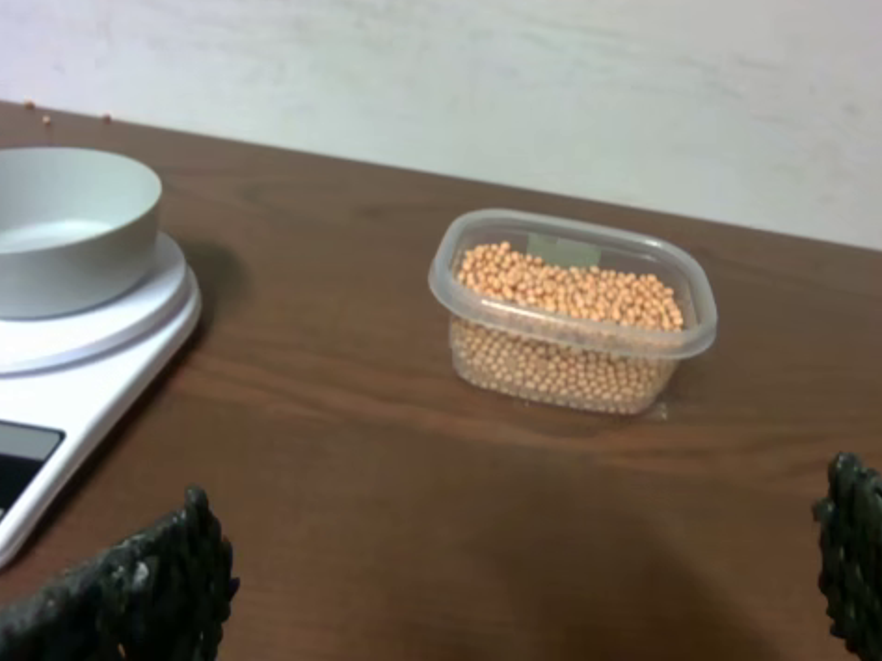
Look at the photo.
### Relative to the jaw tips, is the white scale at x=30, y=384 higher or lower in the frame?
In the frame, the white scale at x=30, y=384 appears higher than the jaw tips.

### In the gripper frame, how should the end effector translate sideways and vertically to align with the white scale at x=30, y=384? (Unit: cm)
Move 22.5 centimeters left and 7.2 centimeters down.

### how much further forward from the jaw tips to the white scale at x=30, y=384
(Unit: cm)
About 17.1 centimeters along the axis.

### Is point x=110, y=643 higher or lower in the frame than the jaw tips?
In the frame, point x=110, y=643 appears lower than the jaw tips.

